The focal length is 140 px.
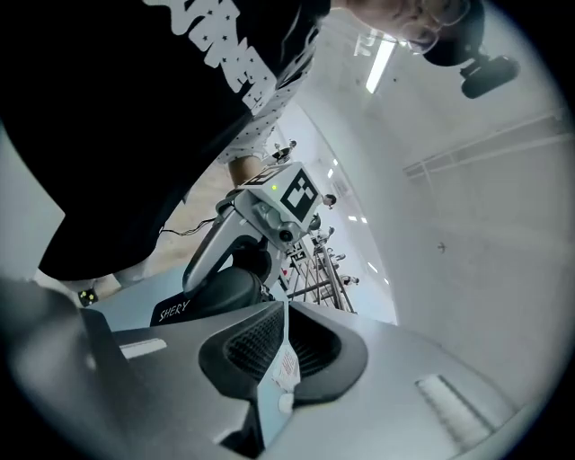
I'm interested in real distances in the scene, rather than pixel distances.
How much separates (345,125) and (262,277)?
3912 mm

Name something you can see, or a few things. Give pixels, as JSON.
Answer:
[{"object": "thin white tag", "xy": [286, 364]}]

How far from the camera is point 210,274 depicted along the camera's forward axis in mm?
118

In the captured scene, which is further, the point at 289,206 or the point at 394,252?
the point at 394,252

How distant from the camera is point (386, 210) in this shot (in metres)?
2.781

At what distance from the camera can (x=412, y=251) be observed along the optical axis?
104.16 inches

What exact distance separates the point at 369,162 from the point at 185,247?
12.409 feet

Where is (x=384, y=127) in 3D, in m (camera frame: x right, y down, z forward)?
(2.194, -2.431, 2.215)

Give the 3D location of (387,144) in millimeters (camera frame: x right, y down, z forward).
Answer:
(2330, -2092, 2390)

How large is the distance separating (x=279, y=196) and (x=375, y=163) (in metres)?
3.604

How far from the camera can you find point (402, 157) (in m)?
2.250

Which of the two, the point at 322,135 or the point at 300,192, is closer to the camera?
the point at 300,192

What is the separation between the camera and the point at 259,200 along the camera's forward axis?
15.8 centimetres

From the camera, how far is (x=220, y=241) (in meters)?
0.129

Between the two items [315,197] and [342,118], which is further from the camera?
[342,118]

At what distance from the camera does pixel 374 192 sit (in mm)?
2806

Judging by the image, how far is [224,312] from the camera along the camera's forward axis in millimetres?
98

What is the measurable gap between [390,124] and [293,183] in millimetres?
3663
